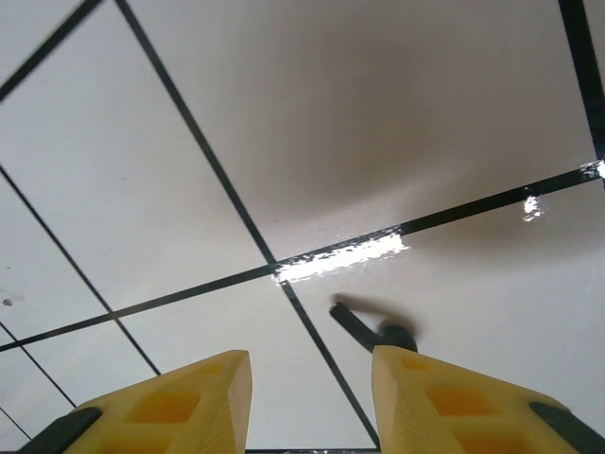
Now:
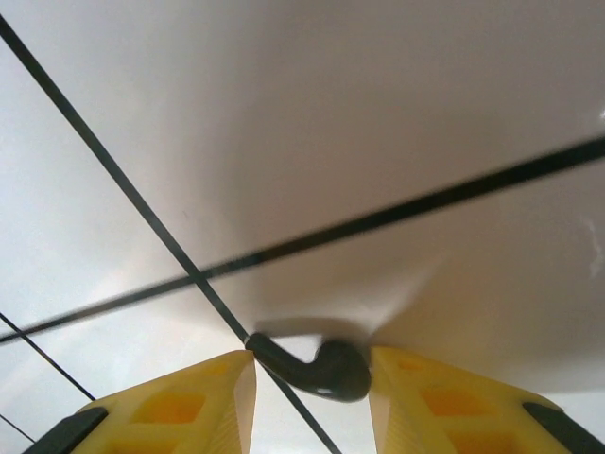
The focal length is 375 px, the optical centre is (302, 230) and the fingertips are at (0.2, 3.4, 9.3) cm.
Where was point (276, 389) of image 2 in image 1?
[327, 368]
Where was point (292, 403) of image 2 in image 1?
[338, 381]
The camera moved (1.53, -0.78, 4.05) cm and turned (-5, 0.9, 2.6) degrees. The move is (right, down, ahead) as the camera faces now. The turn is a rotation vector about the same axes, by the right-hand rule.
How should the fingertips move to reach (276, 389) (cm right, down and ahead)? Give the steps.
In image 1: (327, 368)
Lens distortion: small
With the camera's turn undone = (327, 368) rotated by (5, -0.9, -2.6) degrees = (326, 331)
Disparity in y = 331 - 389 = -58 px
Pixels from centre = 331 - 230 = 101 px
Depth = (focal length * move down - pixels from centre * move ahead) / disparity = (375 * (-0.78) - 101 * 4.05) / (-58) = (-292.5 - 409.05) / (-58) = -701.55 / (-58) = 12.1 cm
Right of the camera = (x - centre x) * depth / focal length = (276 - 302) * 12.1 / 375 = -0.8 cm
Down from the camera = (y - centre y) * depth / focal length = (389 - 230) * 12.1 / 375 = 5.1 cm
Offset = (right, down, depth) - fingertips = (-0.8, 5.1, 12.1) - (0.2, 3.4, 9.3) = (-1.0, 1.7, 2.8) cm
Between the fingers? no
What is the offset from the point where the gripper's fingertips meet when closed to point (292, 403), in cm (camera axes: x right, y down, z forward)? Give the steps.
In image 1: (338, 381)
Lens distortion: small
With the camera's turn undone = (338, 381) rotated by (5, -0.9, -2.6) degrees = (337, 342)
Disparity in y = 342 - 403 = -61 px
Pixels from centre = 342 - 230 = 112 px
Depth = (focal length * move down - pixels from centre * move ahead) / disparity = (375 * (-0.78) - 112 * 4.05) / (-61) = (-292.5 - 453.6) / (-61) = -746.1 / (-61) = 12.2 cm
Right of the camera = (x - centre x) * depth / focal length = (292 - 302) * 12.2 / 375 = -0.3 cm
Down from the camera = (y - centre y) * depth / focal length = (403 - 230) * 12.2 / 375 = 5.6 cm
Offset = (right, down, depth) - fingertips = (-0.3, 5.6, 12.2) - (0.2, 3.4, 9.3) = (-0.5, 2.2, 2.9) cm
Between the fingers? no
